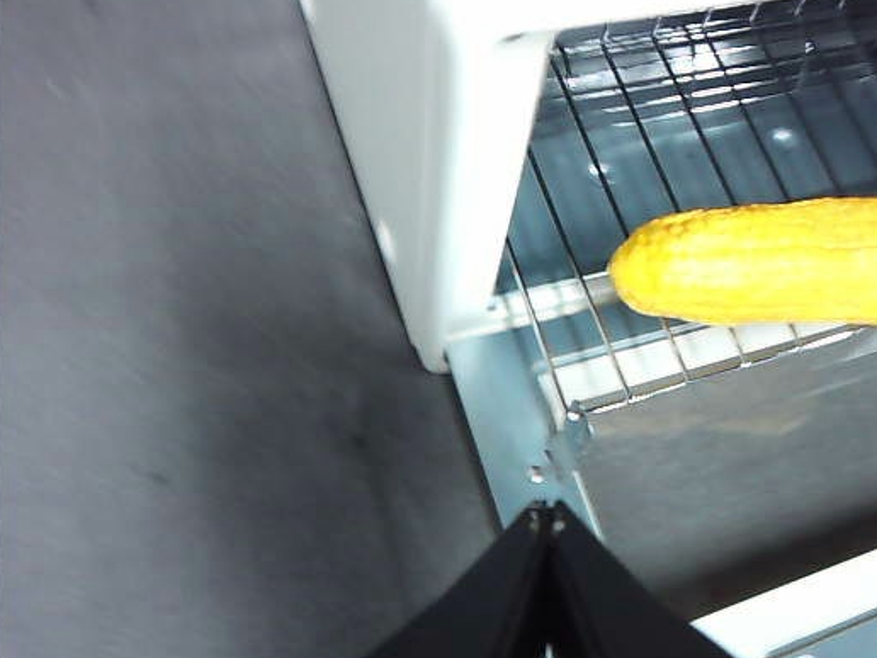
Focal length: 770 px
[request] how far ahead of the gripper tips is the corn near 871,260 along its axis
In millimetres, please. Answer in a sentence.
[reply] For the fingertips to be even with the corn near 871,260, the arm must advance 153 mm.
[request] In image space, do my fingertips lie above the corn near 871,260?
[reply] No.
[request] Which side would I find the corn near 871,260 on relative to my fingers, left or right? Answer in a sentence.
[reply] Measured against the claw, the corn near 871,260 lies right.
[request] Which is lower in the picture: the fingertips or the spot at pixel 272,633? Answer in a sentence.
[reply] In the picture, the spot at pixel 272,633 appears lower than the fingertips.
